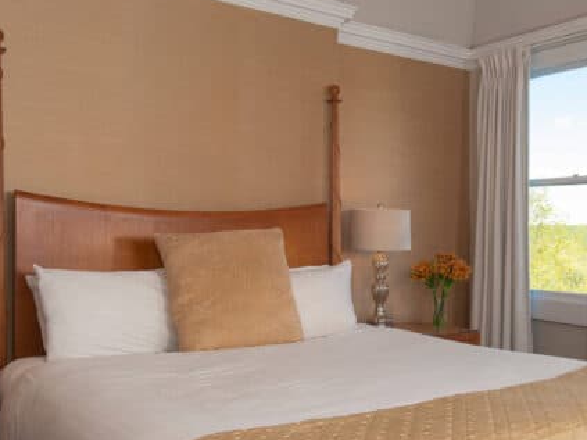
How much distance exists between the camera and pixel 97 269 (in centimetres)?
332

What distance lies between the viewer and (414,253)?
188 inches

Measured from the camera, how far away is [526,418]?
170cm

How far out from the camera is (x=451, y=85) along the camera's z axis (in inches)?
197

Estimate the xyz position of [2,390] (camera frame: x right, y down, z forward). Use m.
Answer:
(-1.11, 0.66, 2.70)

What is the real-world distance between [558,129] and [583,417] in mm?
3208

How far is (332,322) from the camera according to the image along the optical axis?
132 inches

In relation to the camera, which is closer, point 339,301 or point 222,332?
point 222,332

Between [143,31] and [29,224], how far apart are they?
1140 millimetres

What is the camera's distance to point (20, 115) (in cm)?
324

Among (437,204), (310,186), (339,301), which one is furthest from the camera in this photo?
(437,204)

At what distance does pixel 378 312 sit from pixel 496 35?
86.7 inches

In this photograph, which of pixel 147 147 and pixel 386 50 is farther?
pixel 386 50

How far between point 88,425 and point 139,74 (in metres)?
2.12

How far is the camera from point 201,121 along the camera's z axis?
147 inches

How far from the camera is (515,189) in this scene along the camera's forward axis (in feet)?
14.9

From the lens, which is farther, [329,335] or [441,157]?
[441,157]

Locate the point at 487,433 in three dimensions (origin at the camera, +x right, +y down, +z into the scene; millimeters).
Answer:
(463, 509, 1577)

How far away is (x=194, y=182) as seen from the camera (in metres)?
3.72

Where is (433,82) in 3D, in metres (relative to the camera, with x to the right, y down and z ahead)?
(1.02, -1.00, 4.90)

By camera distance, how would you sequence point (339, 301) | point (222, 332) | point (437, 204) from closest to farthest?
1. point (222, 332)
2. point (339, 301)
3. point (437, 204)

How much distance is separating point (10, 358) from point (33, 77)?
1.29 m

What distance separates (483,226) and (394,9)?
163 cm
